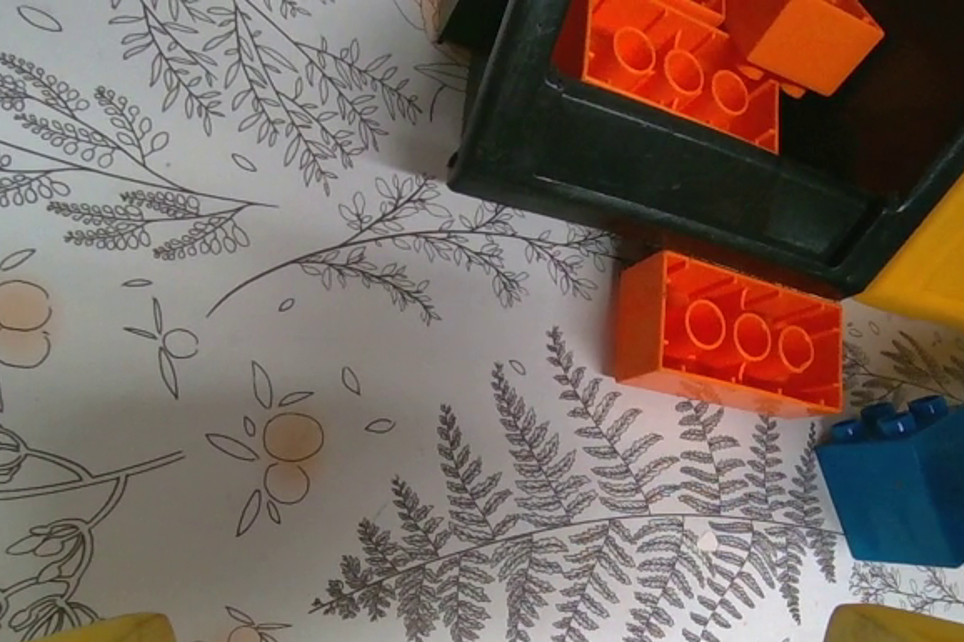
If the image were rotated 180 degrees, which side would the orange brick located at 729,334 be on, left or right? left
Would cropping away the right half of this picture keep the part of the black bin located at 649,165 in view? no
